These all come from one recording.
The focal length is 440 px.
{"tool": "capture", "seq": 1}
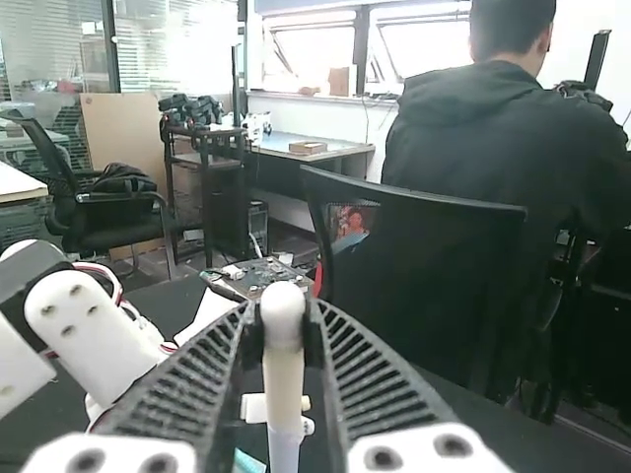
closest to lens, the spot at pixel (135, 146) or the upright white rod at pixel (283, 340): upright white rod at pixel (283, 340)
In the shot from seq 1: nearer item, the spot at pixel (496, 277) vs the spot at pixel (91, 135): spot at pixel (496, 277)
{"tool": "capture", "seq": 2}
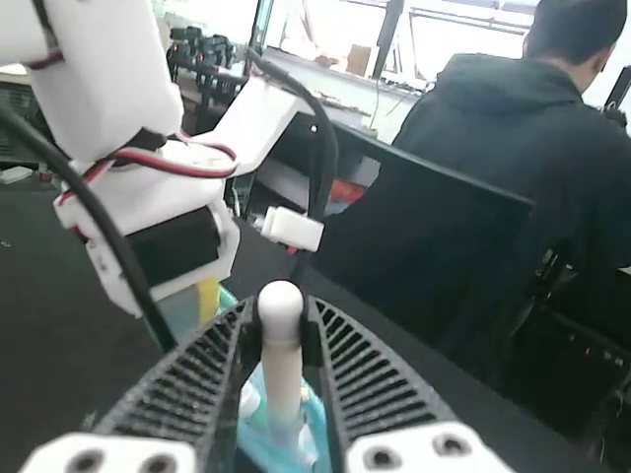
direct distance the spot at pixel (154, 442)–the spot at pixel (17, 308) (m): 0.4
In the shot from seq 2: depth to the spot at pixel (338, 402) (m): 0.1
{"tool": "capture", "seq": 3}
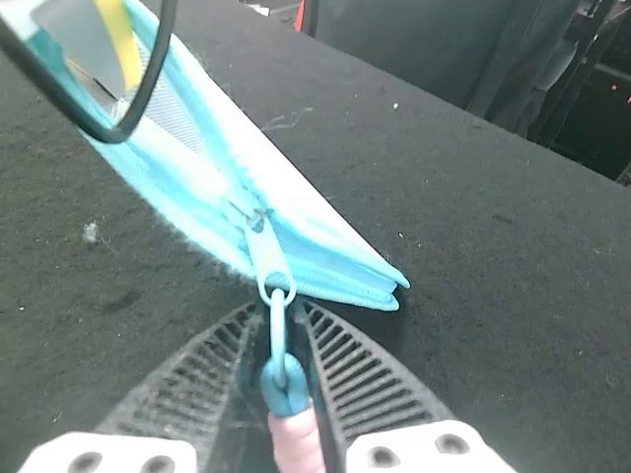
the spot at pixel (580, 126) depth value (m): 1.4
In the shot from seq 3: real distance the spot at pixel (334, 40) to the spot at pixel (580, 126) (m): 1.0
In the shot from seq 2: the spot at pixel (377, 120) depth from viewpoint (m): 2.9
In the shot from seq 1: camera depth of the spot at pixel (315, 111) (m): 3.0
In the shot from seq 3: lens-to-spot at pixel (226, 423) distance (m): 0.1
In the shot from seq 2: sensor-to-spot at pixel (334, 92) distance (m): 2.9
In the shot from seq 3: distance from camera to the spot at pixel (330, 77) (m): 0.5
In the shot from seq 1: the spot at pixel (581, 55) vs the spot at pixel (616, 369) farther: spot at pixel (581, 55)
